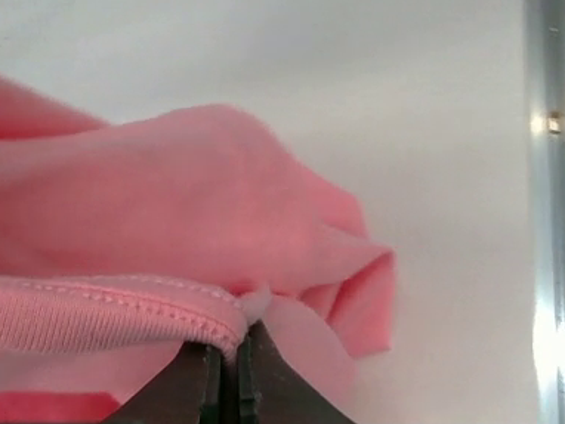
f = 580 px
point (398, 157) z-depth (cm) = 34
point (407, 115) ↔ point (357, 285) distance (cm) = 11
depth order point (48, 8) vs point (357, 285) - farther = point (48, 8)
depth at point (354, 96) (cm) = 36
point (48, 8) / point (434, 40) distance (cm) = 40
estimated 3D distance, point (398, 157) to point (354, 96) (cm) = 5
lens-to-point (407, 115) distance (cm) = 34
